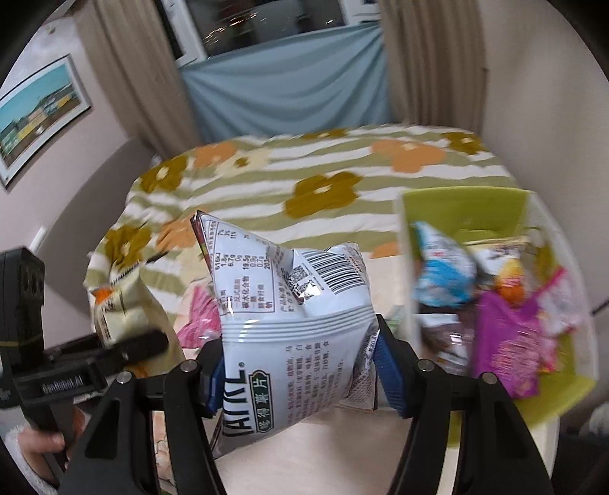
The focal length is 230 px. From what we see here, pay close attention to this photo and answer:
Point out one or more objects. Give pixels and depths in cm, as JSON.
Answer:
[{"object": "white chip bag", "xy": [293, 328], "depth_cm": 8.3}, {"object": "cream table", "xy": [312, 457], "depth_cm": 24.9}, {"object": "green box", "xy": [464, 213], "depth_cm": 30.1}, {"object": "blue cloth", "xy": [282, 99], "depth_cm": 114.5}, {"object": "pink packet", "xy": [198, 324], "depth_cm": 30.7}, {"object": "green striped floral quilt", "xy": [305, 179], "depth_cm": 83.9}]

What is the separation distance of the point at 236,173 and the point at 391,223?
69.0 centimetres

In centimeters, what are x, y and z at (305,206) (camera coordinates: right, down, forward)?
(-0.1, -17.1, 75.4)

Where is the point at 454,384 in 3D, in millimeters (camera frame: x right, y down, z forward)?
(56, 47, 66)

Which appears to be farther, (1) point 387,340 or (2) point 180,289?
(2) point 180,289

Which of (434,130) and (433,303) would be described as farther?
(434,130)

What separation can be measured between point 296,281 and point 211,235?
44mm

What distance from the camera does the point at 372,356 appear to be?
0.101m

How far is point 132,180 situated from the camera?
1.030m

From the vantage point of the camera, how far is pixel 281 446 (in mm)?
267

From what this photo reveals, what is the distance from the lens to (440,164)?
73.8cm

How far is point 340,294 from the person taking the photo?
0.338 feet

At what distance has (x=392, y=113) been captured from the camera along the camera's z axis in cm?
113.7

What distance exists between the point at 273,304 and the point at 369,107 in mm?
1486

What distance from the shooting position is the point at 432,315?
0.765ft

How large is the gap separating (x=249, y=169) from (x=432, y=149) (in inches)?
31.27

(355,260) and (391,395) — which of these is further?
(355,260)

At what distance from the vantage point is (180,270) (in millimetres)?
720
